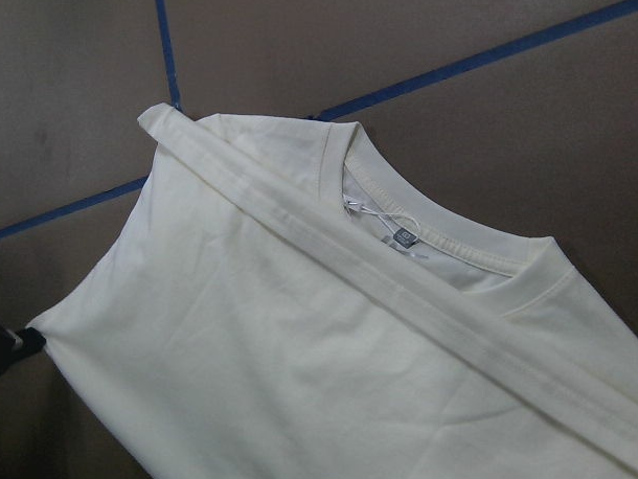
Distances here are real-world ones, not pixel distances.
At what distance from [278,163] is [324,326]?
14.0cm

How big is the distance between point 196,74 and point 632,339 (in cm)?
40.4

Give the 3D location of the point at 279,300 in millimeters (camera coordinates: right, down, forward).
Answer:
(-31, 49, 385)

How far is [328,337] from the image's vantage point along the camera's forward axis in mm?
366

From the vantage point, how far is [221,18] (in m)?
0.444

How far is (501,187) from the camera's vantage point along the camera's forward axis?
337 mm

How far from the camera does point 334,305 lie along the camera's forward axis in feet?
1.206

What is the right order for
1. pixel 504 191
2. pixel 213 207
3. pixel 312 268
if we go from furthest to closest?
pixel 213 207 → pixel 312 268 → pixel 504 191

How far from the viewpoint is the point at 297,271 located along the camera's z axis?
382 mm

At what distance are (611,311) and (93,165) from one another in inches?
18.32

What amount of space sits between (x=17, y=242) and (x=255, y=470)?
358mm

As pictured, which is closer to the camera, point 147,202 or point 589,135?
point 589,135

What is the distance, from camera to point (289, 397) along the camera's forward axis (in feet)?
1.211

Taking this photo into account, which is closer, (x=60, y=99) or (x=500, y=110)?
(x=500, y=110)

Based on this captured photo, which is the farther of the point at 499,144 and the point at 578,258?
the point at 499,144

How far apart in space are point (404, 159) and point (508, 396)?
0.181 meters

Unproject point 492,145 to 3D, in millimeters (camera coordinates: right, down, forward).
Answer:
(123, -66, 341)

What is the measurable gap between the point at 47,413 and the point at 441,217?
16.76 inches

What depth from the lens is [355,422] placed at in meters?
0.349

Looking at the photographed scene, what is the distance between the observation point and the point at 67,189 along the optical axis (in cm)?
49.9

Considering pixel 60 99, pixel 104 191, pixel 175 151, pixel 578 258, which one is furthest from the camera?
pixel 60 99

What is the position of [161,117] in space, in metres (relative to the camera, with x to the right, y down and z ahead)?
(-0.148, -0.115, 0.455)

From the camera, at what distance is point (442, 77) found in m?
0.359
